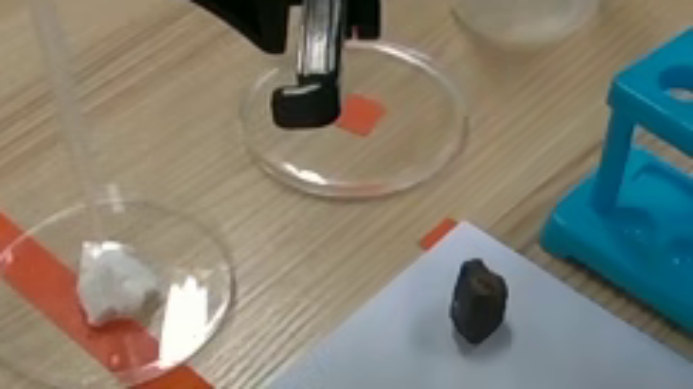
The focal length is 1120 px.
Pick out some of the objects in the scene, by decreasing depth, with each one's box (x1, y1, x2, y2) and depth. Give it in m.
- clear petri dish: [241, 43, 469, 199], 0.459 m
- white chunk: [77, 241, 162, 327], 0.393 m
- dark brown rock: [452, 258, 508, 346], 0.374 m

